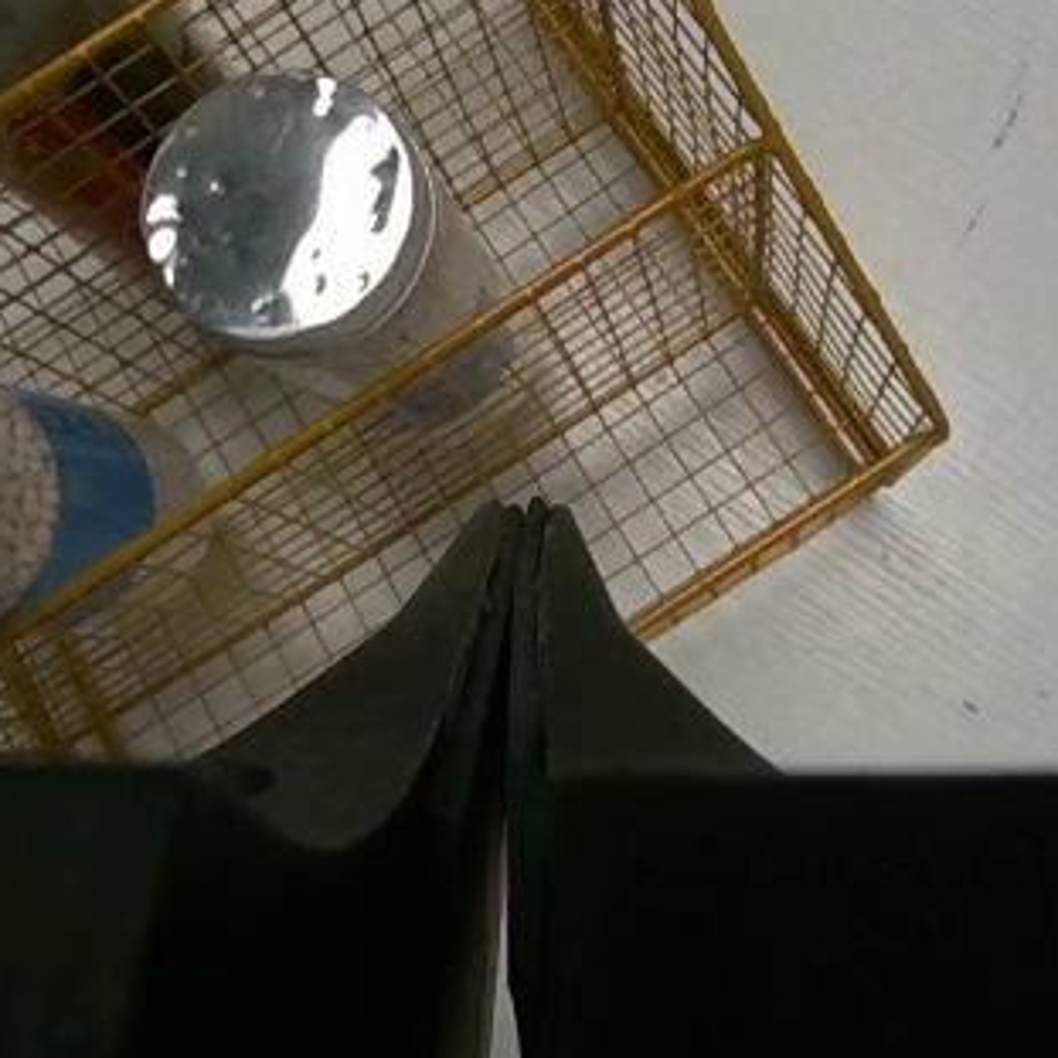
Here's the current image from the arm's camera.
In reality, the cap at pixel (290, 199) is 6 cm wide.
